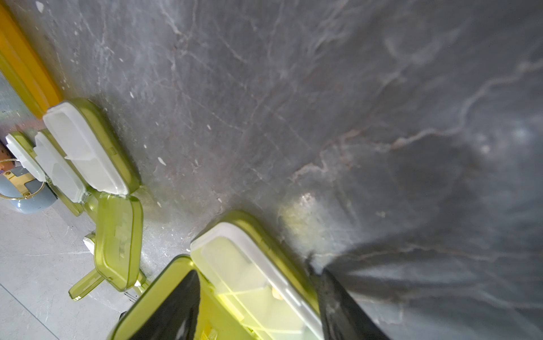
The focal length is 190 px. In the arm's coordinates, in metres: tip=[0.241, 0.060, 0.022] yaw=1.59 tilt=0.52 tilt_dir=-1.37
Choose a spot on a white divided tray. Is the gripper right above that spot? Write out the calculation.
White divided tray: at (249, 276)
Spot straight below the gripper: (264, 277)
Gap right in the picture ≈ -0.008 m
Gap up in the picture ≈ -0.006 m
Picture right, in the arm's axes = (cos(yaw), sin(yaw)) = (cos(1.59), sin(1.59)) = (-0.019, 1.000)
Picture up, in the arm's axes = (-sin(yaw), cos(yaw)) = (-1.000, -0.019)
Move = gap right × picture right + gap up × picture up = -0.008 × (-0.019, 1.000) + (-0.006) × (-1.000, -0.019) = (0.006, -0.008) m
Goal = tip + move = (0.241, 0.060) + (0.006, -0.008) = (0.247, 0.052) m
Distance to move = √(0.006² + (-0.008)²) = 0.010 m
Lined up (within 0.02 m)? 0.010 < 0.02, so yes
